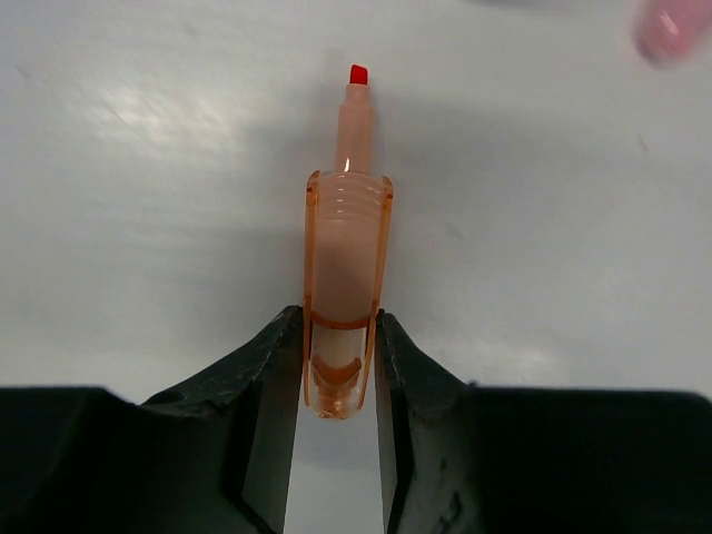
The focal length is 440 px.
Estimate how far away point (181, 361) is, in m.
0.158
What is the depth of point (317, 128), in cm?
14.4
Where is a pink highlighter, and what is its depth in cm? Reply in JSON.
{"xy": [673, 25], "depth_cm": 15.1}
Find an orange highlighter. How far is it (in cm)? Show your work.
Location: (349, 203)
Endpoints: (340, 418), (354, 66)
Apparent size = sqrt((354 - 340)**2 + (418 - 66)**2) = 352 px
True size ~ 11.7 cm
Distance from the camera = focal length * true size / apparent size = 440 * 11.7 / 352 = 14.6 cm
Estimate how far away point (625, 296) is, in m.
0.180
